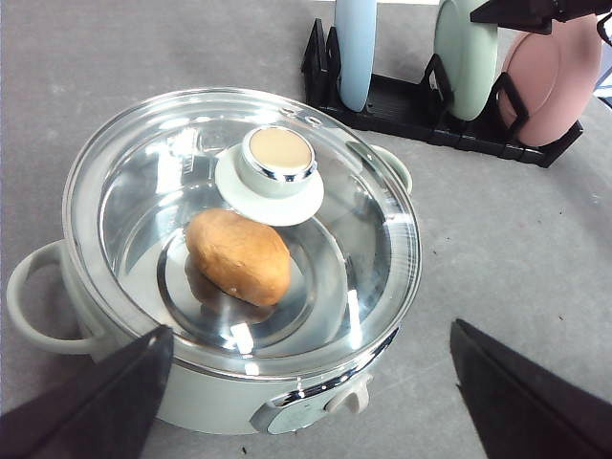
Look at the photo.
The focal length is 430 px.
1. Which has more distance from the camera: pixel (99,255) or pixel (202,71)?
pixel (202,71)
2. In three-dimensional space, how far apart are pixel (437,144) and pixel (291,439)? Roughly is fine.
18 inches
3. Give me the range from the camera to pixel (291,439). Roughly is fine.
14 inches
